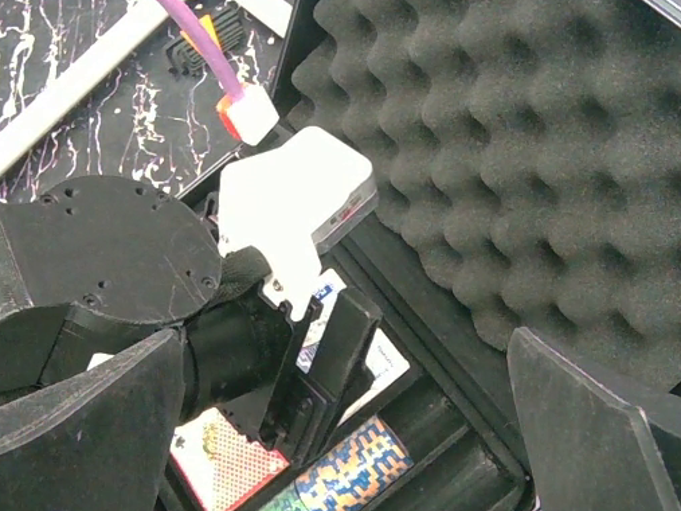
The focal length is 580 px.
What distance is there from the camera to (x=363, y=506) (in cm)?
35.9

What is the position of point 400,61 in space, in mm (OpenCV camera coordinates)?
(35, -112, 338)

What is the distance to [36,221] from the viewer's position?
0.158m

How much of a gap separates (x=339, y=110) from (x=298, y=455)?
222 mm

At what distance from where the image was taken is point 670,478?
0.072 meters

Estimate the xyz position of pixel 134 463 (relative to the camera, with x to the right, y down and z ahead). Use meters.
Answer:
(-0.040, 0.041, 0.114)

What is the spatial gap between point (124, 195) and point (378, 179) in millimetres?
225

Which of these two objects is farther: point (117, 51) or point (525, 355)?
point (117, 51)

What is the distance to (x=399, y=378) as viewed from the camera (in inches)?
15.03

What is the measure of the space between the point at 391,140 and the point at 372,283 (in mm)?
93

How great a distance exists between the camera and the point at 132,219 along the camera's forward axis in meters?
0.175

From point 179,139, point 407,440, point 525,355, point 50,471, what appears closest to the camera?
point 50,471

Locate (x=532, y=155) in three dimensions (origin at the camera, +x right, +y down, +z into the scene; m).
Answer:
(0.097, -0.051, 0.293)

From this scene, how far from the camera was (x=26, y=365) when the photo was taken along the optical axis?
0.534ft

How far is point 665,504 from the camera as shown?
0.073 metres

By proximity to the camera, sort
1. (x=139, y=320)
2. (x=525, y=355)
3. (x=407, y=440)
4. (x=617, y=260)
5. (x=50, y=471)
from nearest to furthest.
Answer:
(x=50, y=471)
(x=525, y=355)
(x=139, y=320)
(x=617, y=260)
(x=407, y=440)

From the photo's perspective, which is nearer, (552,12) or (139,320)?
(139,320)

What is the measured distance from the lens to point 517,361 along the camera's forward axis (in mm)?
138

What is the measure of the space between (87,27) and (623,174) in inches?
20.95

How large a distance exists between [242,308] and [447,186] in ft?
0.468

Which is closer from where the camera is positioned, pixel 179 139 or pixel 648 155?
pixel 648 155

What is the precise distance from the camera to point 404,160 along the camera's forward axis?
35.7 cm

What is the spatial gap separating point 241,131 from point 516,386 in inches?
6.08
